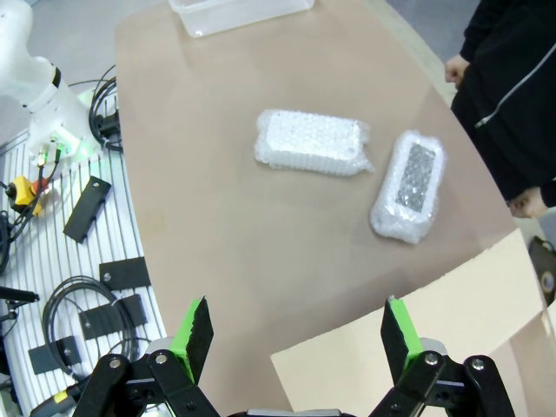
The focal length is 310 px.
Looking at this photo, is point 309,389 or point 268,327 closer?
point 309,389

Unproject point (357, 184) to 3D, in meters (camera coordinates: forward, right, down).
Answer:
(0.474, 0.123, -0.047)

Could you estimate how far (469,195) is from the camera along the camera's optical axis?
46.5 cm

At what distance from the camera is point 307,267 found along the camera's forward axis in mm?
435

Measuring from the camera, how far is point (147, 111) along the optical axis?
0.530m

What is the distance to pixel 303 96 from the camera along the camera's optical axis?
53.0 cm

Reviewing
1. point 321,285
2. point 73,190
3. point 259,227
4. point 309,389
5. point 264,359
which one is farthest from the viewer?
point 73,190

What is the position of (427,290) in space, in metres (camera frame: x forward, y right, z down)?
(0.298, 0.157, 0.079)

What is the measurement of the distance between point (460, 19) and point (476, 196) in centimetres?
241.9

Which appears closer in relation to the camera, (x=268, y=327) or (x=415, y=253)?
(x=268, y=327)

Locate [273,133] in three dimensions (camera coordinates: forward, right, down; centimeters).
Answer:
(44.6, -0.7, -11.8)

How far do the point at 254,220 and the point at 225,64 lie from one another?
32.4cm

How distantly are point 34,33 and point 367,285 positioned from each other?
11.339 ft

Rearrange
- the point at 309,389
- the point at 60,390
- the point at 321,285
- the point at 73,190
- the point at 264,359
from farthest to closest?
the point at 73,190 > the point at 60,390 > the point at 321,285 > the point at 264,359 > the point at 309,389

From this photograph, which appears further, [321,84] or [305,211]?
[321,84]

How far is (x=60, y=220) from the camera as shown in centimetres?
61.9

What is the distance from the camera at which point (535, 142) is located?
0.442m

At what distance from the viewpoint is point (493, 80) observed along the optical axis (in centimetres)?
48.8

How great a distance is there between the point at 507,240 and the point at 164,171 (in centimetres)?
50.9

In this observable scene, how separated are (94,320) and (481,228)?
2.423ft

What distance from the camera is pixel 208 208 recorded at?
46.6cm

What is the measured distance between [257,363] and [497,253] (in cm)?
33.8

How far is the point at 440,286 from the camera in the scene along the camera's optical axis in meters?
0.299
